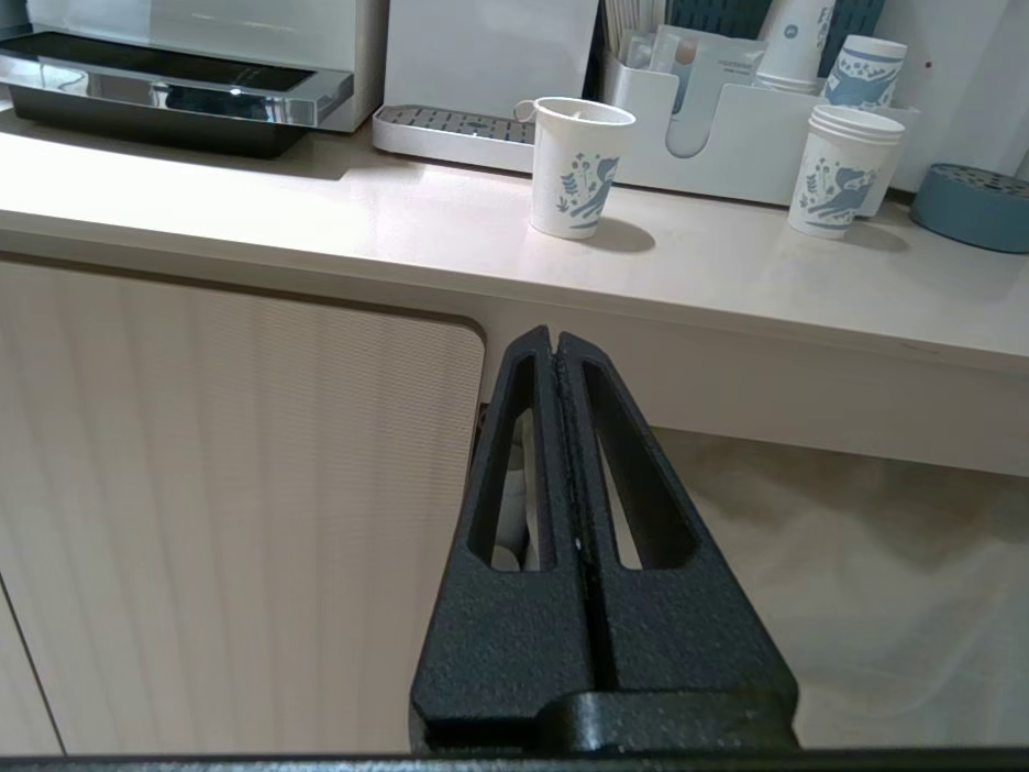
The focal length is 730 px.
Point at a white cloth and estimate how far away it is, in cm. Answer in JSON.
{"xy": [938, 581], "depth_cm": 76.2}
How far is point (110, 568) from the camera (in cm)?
64.0
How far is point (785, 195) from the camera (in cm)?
69.1
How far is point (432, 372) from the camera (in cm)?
51.2
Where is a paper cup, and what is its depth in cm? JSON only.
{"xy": [860, 86], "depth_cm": 65.7}
